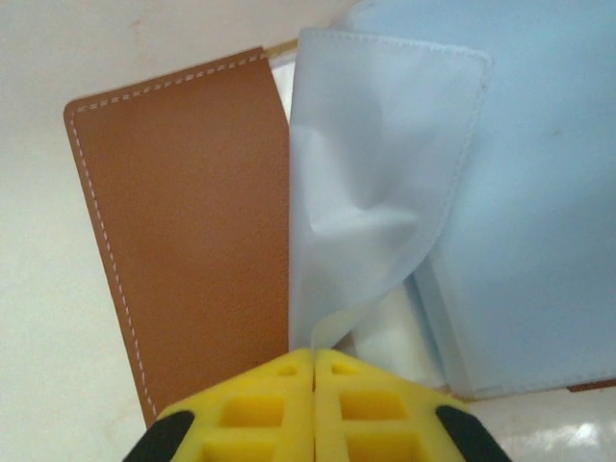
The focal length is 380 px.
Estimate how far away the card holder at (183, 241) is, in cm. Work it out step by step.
Real size ~ 5.5 cm
Edge pixels: (103, 263), (288, 213)
Apparent size = sqrt((288 - 103)**2 + (263 - 213)**2) = 192 px
Distance = focal length * real size / apparent size = 380 * 5.5 / 192 = 10.9 cm
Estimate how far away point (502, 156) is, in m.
0.087
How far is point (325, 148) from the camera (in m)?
0.093
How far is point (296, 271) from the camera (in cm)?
9.6
